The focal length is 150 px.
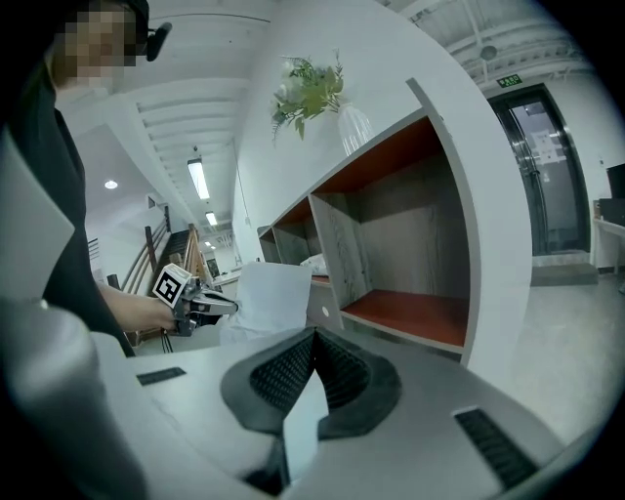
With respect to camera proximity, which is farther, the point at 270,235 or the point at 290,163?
the point at 270,235

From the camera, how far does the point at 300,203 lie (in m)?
0.365

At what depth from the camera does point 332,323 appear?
0.646 meters

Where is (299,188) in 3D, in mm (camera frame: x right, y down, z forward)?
(-62, -266, 580)

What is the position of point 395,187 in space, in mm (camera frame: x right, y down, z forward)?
(166, -136, 266)

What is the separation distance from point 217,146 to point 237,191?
0.765 m

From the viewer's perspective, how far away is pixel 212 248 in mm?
3471

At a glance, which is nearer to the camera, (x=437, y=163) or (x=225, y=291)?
(x=437, y=163)

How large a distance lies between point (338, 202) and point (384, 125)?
199 millimetres

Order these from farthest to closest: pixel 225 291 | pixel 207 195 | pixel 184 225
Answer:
pixel 184 225 > pixel 207 195 > pixel 225 291

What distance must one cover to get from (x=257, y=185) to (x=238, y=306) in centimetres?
105.8

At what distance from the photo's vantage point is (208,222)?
3.325 m

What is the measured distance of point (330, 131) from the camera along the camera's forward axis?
35.7cm

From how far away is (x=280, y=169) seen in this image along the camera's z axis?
68.2 centimetres

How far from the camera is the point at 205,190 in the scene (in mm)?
2097

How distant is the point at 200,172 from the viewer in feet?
5.265

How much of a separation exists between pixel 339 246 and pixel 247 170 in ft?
4.694
